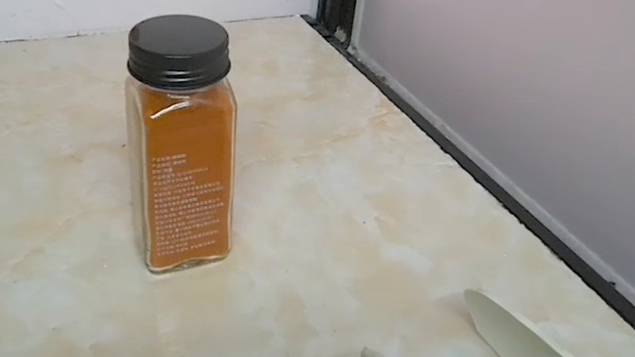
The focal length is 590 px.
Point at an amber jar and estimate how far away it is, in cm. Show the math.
Pixel: (177, 48)
Edges: (177, 15), (188, 265)
Size in the image = sqrt((188 - 177)**2 + (265 - 15)**2) = 250 px
Actual size ~ 10.9 cm
Distance = focal length * actual size / size in the image = 590 * 10.9 / 250 = 25.7 cm
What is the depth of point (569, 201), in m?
0.394
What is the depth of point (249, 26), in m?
0.542
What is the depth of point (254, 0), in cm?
59.9
